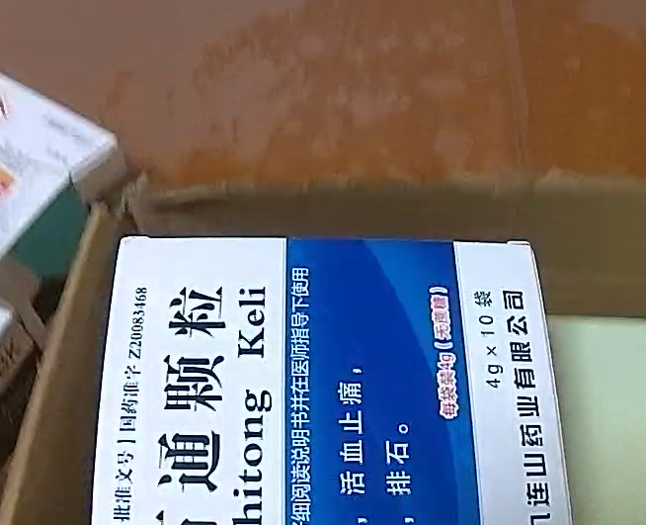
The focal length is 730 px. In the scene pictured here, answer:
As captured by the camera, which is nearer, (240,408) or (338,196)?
(240,408)

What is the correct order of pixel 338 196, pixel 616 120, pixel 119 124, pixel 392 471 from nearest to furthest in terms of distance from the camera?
pixel 392 471, pixel 338 196, pixel 616 120, pixel 119 124

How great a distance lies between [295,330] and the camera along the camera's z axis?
0.439 feet

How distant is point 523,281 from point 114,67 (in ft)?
1.237

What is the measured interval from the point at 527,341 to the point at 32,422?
4.44 inches

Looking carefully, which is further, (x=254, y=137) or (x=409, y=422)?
(x=254, y=137)

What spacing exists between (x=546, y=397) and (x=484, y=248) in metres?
0.032

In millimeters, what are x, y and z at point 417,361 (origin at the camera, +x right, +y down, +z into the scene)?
(17, 18, 132)

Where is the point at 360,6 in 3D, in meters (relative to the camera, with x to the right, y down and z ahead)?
(0.023, -0.168, 0.459)

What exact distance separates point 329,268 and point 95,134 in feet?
0.765

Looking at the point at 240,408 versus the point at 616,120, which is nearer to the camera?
the point at 240,408

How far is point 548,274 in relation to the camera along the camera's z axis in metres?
0.213

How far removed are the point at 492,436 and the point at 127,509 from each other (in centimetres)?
6.6

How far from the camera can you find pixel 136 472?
0.397 feet

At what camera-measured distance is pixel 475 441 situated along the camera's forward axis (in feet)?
0.414

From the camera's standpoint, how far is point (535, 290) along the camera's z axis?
0.140 metres

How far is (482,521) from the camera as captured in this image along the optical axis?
0.394 feet

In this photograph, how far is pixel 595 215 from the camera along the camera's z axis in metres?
0.194

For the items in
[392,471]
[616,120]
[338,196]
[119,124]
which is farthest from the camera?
[119,124]

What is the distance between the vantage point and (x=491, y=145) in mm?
359

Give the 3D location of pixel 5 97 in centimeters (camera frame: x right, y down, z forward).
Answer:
(-17.3, -9.6, 37.2)

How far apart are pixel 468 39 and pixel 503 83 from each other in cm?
4.9

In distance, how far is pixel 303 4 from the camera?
1.536 feet
